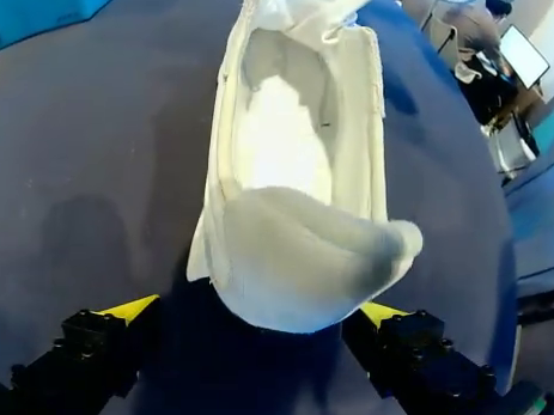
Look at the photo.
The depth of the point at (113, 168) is 161 millimetres.
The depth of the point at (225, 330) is 140 millimetres.
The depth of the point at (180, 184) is 168 millimetres.
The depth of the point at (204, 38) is 236 millimetres.
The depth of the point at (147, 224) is 153 millimetres.
